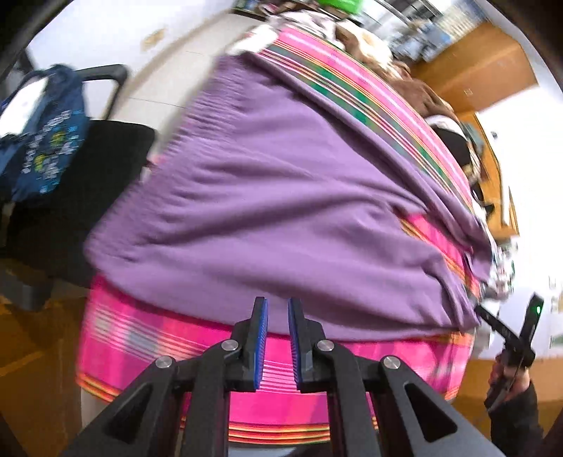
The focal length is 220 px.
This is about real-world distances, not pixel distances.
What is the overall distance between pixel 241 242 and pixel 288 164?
0.301 feet

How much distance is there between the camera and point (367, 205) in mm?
243

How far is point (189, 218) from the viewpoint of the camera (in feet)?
0.548

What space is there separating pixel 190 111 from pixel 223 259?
6.42 inches

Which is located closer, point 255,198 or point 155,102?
point 255,198

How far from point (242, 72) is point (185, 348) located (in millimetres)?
313

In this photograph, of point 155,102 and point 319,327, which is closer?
point 319,327

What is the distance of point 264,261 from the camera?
7.63 inches

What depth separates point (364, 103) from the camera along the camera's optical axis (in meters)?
0.327

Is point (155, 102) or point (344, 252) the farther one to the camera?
point (155, 102)

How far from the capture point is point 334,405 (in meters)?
0.051

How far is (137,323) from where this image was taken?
142mm

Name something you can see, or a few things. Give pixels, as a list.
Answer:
- blue bag [46, 133]
- black office chair [88, 175]

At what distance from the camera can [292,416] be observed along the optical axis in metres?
0.178

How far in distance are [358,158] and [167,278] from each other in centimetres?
26.5

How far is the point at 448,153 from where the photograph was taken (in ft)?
1.653

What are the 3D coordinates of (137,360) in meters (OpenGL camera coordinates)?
(-0.120, -0.097, -0.134)

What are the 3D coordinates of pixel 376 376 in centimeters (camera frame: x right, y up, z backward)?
(3.6, -4.8, -6.3)
